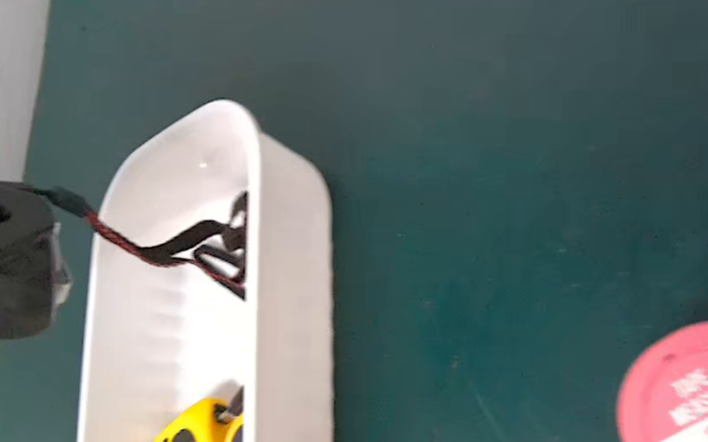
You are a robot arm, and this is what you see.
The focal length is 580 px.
* **the storage box at column 296, row 351 observed depth:** 28.9 cm
* **camera-to-point at column 337, row 25 distance:** 38.8 cm
* **farther object (the point at column 183, row 99 | the point at column 356, row 121):** The point at column 183, row 99
* **the point at column 514, row 413 range from camera:** 23.8 cm
* **the point at column 507, row 371 distance from viewpoint:** 24.6 cm
* **the point at column 652, row 266 z-depth:** 22.0 cm
* **the point at column 514, row 365 camera range:** 24.5 cm
